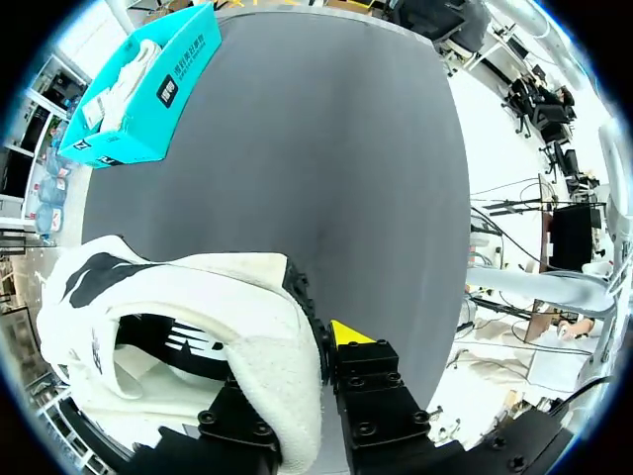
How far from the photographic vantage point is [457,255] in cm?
38.6

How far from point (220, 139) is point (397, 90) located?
0.41 meters

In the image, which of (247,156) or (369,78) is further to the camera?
(369,78)

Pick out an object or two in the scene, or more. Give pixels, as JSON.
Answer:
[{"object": "shoebox", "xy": [149, 94]}]

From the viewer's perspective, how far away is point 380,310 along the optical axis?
14.34 inches

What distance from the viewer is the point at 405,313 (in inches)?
14.58

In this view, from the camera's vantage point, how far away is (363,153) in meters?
0.36

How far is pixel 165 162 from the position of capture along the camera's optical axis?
0.32 meters

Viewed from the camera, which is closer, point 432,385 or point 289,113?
point 289,113

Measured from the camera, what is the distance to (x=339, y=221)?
1.169ft

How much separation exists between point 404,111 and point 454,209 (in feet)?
0.81

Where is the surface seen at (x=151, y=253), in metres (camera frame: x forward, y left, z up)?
(0.316, 0.317, -0.022)

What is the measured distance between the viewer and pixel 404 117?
1.228 ft

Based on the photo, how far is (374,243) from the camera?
36.3 centimetres

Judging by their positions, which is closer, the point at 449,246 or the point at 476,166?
the point at 449,246

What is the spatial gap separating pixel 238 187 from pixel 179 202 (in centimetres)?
12.1

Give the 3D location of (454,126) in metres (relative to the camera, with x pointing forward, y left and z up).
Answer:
(0.393, -0.365, 0.304)

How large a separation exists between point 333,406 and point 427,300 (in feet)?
1.01
